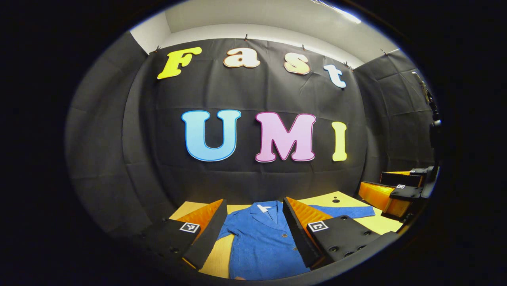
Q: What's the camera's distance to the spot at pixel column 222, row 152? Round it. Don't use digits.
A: Twenty-seven inches
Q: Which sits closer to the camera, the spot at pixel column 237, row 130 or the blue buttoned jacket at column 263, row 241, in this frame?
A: The blue buttoned jacket at column 263, row 241
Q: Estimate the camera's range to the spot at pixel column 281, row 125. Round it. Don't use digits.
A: Twenty-eight inches
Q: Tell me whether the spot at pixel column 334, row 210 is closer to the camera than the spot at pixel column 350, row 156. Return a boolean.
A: True
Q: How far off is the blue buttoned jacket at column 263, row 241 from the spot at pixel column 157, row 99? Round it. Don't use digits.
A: Forty-two inches
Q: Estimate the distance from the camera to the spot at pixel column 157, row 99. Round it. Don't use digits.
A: Twenty-four inches
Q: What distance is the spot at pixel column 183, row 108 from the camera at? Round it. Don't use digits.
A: Twenty-five inches
